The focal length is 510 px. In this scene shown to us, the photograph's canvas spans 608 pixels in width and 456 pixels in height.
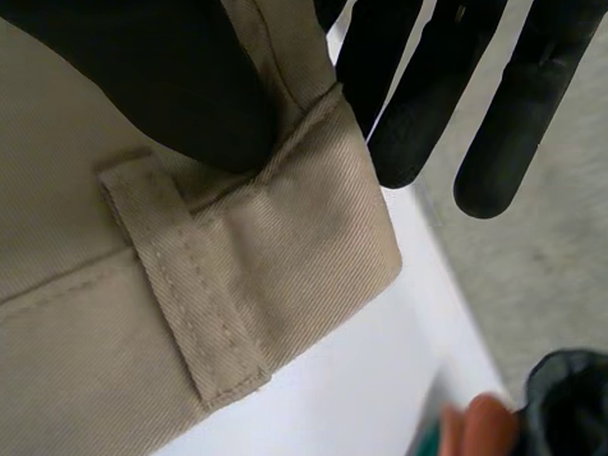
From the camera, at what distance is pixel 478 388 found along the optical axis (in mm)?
518

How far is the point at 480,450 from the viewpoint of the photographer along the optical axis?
1.060 feet

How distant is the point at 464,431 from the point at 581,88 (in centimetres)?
39.9

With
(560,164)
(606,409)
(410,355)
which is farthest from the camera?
(560,164)

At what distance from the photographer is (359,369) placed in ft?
1.132

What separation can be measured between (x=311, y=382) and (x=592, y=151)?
44.0cm

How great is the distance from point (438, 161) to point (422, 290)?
0.676ft

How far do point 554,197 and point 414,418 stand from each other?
1.105 ft

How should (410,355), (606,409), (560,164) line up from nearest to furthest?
(606,409)
(410,355)
(560,164)

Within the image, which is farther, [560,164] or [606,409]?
[560,164]

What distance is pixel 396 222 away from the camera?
50.2cm

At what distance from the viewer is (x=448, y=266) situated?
59.5 cm

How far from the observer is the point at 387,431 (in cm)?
34.6

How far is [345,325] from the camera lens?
1.155ft

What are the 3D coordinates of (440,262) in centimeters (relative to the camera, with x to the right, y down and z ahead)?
(15.6, 3.9, 57.3)

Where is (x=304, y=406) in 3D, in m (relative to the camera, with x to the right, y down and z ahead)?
(0.001, 0.100, 0.286)

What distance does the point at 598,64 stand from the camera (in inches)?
20.49

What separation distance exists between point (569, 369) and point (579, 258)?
285 millimetres

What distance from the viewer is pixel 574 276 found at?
585 mm

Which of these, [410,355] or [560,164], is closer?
[410,355]

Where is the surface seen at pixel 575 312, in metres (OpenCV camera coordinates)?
(0.327, 0.102, 0.594)

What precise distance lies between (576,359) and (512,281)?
0.288 m
